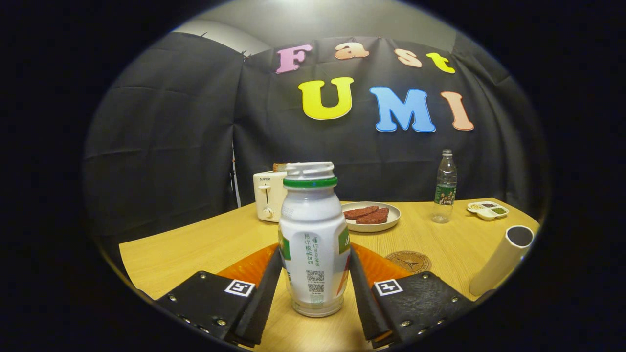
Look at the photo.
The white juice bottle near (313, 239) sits 95mm from the camera.
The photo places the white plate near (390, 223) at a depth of 311mm.
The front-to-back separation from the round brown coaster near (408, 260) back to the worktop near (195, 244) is 64mm.
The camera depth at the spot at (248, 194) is 848mm.
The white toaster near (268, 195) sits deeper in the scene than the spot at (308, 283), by 293mm.
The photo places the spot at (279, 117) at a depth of 772mm.
